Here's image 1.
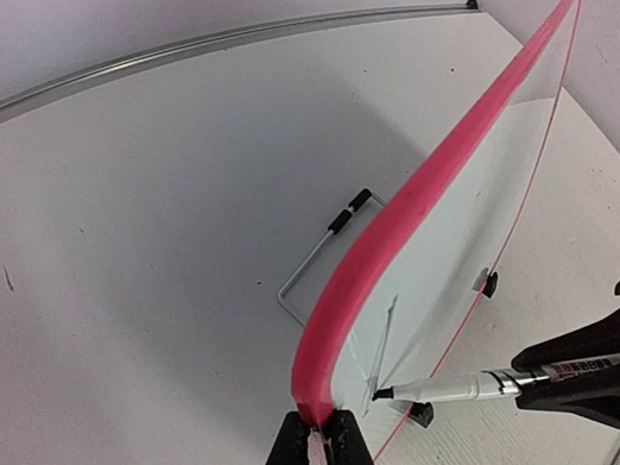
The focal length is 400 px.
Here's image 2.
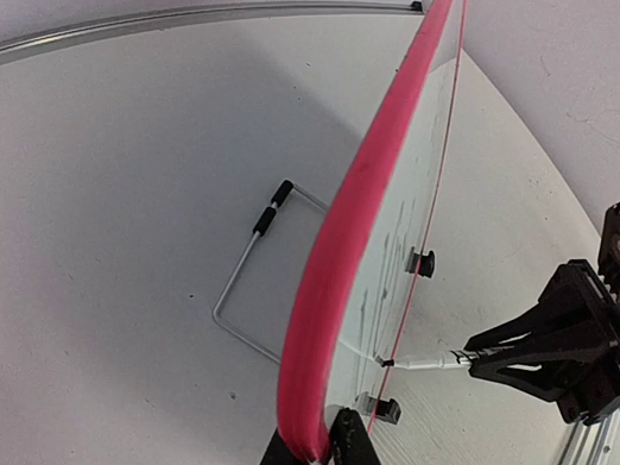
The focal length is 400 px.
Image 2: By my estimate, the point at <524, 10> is 675 mm from the camera.
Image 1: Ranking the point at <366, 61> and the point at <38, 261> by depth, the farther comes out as the point at <366, 61>.
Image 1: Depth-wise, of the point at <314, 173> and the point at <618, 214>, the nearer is the point at <314, 173>.
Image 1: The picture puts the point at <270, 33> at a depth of 526 mm.
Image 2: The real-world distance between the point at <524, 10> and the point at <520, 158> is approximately 336 mm.
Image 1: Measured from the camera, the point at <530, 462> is 323 mm away.
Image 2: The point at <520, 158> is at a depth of 664 mm.
